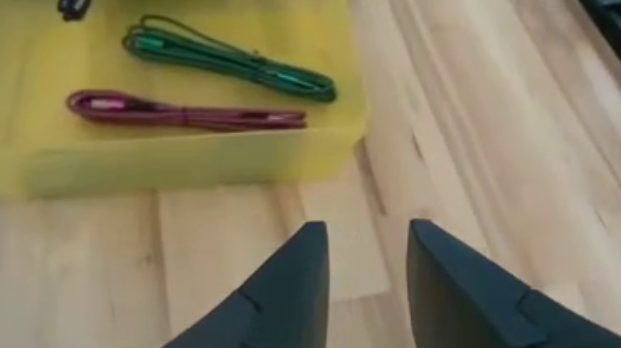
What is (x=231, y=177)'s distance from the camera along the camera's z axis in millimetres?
361

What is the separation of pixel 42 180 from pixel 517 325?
330mm

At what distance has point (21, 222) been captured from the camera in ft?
1.149

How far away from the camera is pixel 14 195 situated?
352mm

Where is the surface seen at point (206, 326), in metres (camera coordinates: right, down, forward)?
(-0.012, 0.018, 0.065)

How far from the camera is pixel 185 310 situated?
0.328 meters

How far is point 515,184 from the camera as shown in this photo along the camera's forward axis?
15.20 inches

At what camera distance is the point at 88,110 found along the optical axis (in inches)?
15.03

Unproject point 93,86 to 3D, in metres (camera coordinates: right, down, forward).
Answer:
(-0.161, -0.065, 0.406)

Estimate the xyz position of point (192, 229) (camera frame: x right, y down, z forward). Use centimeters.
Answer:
(-7.5, 3.5, 35.5)

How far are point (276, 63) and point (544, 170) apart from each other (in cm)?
21.1

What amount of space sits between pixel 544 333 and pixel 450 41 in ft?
1.390

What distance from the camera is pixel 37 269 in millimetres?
336

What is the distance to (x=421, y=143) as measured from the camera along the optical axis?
40.0 cm

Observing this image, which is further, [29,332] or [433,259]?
[29,332]

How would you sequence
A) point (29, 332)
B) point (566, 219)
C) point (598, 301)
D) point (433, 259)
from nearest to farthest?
point (433, 259)
point (29, 332)
point (598, 301)
point (566, 219)

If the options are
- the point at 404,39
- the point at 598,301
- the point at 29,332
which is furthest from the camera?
the point at 404,39

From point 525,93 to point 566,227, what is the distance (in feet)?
0.386

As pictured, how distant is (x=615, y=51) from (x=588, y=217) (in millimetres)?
174

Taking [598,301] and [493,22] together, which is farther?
[493,22]

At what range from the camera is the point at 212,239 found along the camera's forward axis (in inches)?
13.86

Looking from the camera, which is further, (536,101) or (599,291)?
(536,101)
